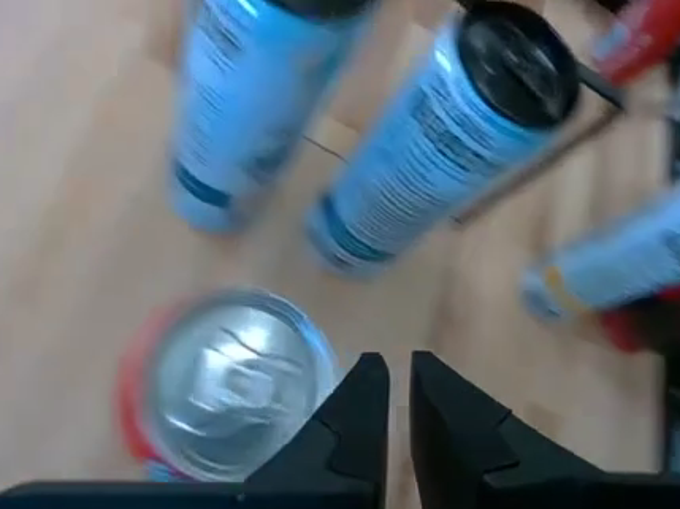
How far in the gripper's pointing direction does the can at pixel 484,102 lie beyond the fingertips? -> 8.3 cm
Which way, and how far, should the hand shift sideways to be centered on the can at pixel 484,102? -> Right: 3.4 cm
The can at pixel 484,102 - up or down from the tool axis in the wrist image? -> Up
